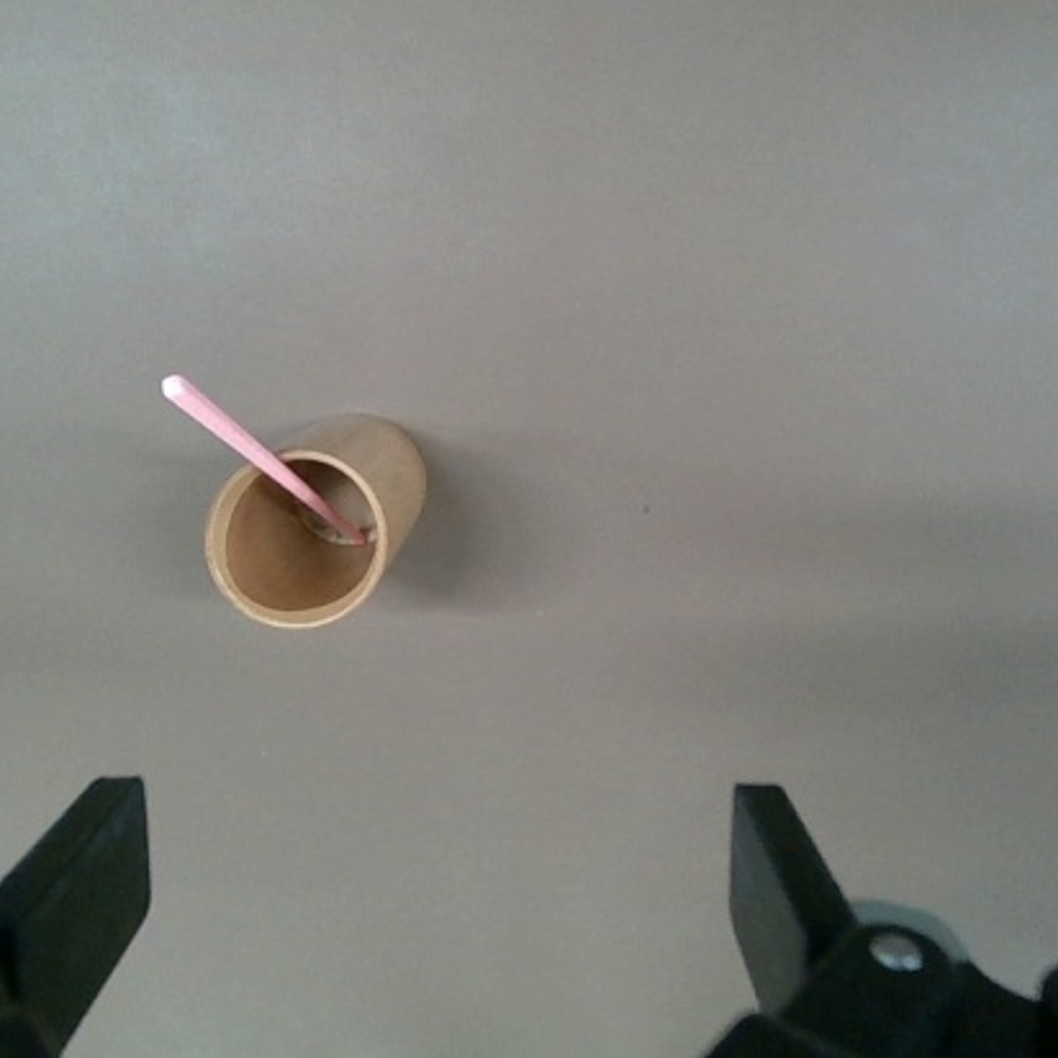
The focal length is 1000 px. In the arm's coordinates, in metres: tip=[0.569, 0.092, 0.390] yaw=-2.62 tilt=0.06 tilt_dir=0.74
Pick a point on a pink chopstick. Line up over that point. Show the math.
Pink chopstick: at (181, 391)
Where the gripper would land: (531, 461)
Offset right in the picture ≈ -0.111 m
Offset up in the picture ≈ 0.057 m
Picture right, in the arm's axes = (cos(yaw), sin(yaw)) = (cos(-2.62), sin(-2.62)) = (-0.867, -0.498)
Picture up, in the arm's axes = (-sin(yaw), cos(yaw)) = (0.498, -0.867)
Move = offset right * picture right + offset up * picture up = -0.111 * (-0.867, -0.498) + 0.057 * (0.498, -0.867) = (0.125, 0.006) m
Goal = tip + move = (0.569, 0.092) + (0.125, 0.006) = (0.694, 0.098) m
Distance to move = sqrt(0.125^2 + 0.006^2) = 0.125 m
Already lined up (within 0.02 m)? 0.125 >= 0.02, so no
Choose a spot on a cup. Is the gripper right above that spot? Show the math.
Cup: at (278, 558)
Where the gripper would land: (531, 461)
Offset right in the picture ≈ -0.125 m
Offset up in the picture ≈ -0.038 m
Picture right, in the arm's axes = (cos(yaw), sin(yaw)) = (cos(-2.62), sin(-2.62)) = (-0.867, -0.498)
Picture up, in the arm's axes = (-sin(yaw), cos(yaw)) = (0.498, -0.867)
Move = offset right * picture right + offset up * picture up = -0.125 * (-0.867, -0.498) + (-0.038) * (0.498, -0.867) = (0.089, 0.095) m
Goal = tip + move = (0.569, 0.092) + (0.089, 0.095) = (0.658, 0.187) m
Distance to move = sqrt(0.089^2 + 0.095^2) = 0.130 m
Lined up (within 0.02 m)? 0.130 >= 0.02, so no
